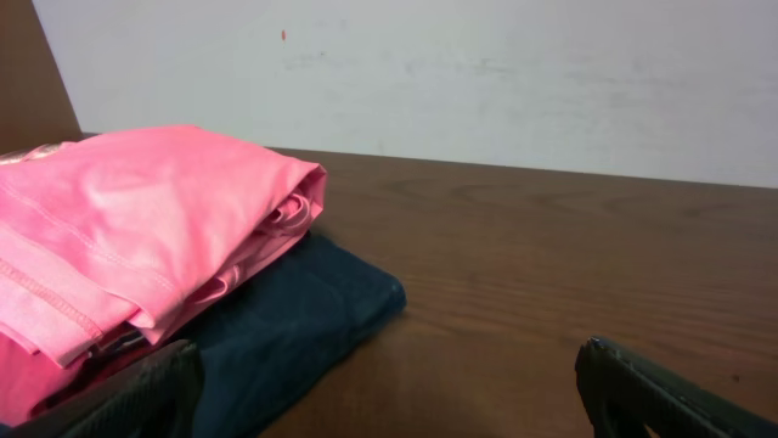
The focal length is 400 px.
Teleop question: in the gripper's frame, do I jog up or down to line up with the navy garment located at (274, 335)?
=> Move the gripper down.
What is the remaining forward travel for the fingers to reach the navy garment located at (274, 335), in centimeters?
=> Roughly 10.9 cm ahead of the tips.
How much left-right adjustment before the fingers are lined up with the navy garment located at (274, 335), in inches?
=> That's 2.7 in to the left.
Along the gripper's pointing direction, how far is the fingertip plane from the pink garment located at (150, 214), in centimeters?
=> About 13.0 cm along the axis.
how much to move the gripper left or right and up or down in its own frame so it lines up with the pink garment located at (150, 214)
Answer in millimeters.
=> Move 137 mm to the left and 23 mm down.
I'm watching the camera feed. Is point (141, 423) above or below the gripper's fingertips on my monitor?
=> In the picture, point (141, 423) is below the gripper's fingertips.
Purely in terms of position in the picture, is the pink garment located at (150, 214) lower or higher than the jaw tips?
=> In the picture, the pink garment located at (150, 214) appears higher than the jaw tips.
